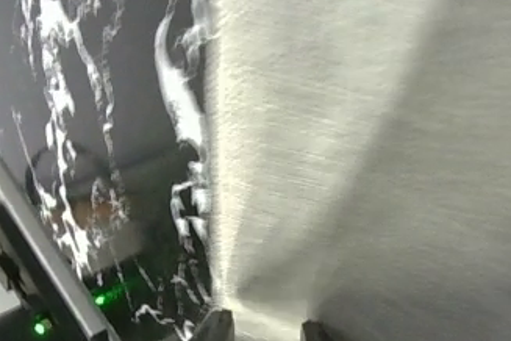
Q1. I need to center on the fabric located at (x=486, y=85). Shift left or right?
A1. Hmm, right.

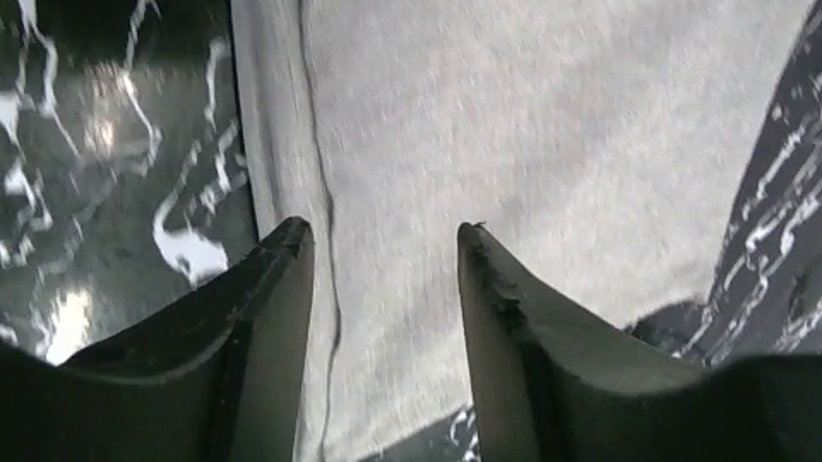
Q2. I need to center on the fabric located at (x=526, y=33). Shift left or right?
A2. Hmm, right.

